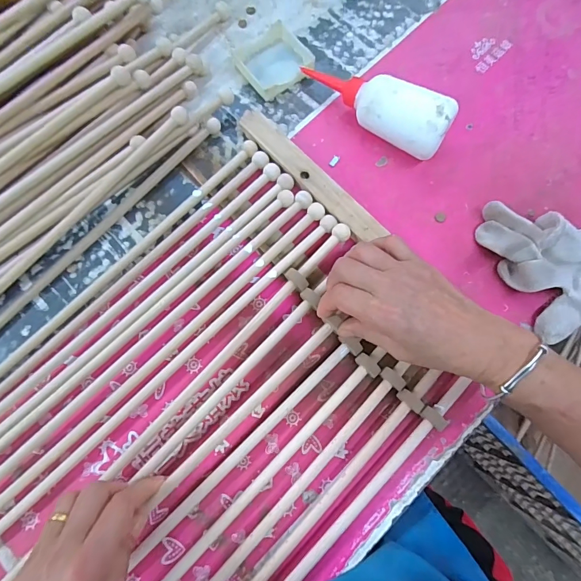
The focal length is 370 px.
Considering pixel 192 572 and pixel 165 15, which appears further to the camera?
pixel 165 15

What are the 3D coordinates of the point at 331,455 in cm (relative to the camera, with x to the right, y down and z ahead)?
(3.8, 15.3, 34.9)

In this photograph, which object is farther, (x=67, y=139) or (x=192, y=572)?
(x=67, y=139)

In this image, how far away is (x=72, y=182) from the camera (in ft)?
1.325

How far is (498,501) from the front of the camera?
92.6 cm

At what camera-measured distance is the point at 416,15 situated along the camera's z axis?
467 millimetres

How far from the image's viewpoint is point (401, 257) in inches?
12.60

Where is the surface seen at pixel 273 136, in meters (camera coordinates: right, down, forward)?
(-0.019, -0.169, 0.413)

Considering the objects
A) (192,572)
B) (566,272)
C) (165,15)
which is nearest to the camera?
(192,572)

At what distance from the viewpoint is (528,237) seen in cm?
37.2

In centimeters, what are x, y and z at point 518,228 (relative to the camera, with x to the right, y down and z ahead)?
(23.2, -6.4, 38.2)

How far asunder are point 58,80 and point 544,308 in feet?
1.844

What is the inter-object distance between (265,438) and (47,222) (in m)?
0.319

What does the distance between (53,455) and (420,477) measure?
0.347 metres

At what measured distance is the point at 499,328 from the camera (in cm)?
28.8

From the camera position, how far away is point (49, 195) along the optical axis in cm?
39.7

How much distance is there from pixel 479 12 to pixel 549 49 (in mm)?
96

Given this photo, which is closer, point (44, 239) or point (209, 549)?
point (209, 549)

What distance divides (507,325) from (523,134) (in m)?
0.272

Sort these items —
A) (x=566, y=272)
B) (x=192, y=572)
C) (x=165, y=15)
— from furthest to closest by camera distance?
(x=165, y=15)
(x=566, y=272)
(x=192, y=572)

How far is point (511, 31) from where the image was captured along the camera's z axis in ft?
1.522

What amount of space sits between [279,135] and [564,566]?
1.152 metres

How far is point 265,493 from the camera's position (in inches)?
13.75
